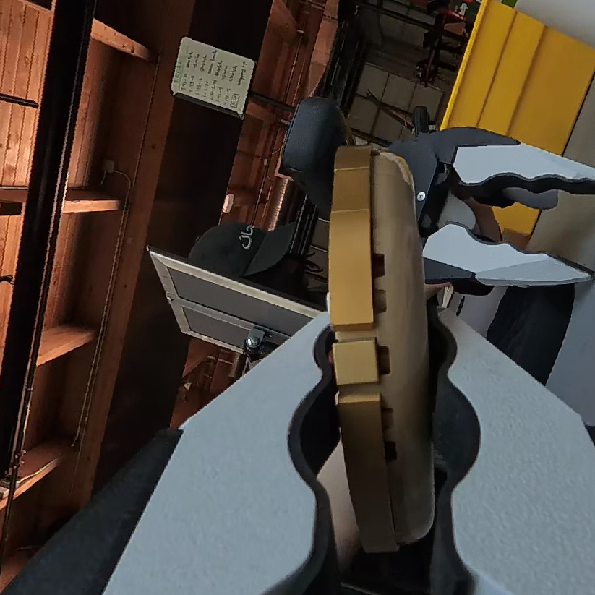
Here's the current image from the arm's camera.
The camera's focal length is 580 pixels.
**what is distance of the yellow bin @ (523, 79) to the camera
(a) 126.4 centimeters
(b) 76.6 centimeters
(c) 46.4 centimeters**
c

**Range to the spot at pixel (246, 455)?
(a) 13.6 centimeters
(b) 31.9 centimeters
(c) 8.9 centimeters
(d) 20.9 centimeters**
c

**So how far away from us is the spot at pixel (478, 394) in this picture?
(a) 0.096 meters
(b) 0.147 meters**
a

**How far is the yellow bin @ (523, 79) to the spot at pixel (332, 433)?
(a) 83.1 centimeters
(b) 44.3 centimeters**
b

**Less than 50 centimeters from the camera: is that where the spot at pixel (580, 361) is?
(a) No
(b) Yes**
b

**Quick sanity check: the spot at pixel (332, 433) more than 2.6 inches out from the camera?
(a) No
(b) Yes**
b

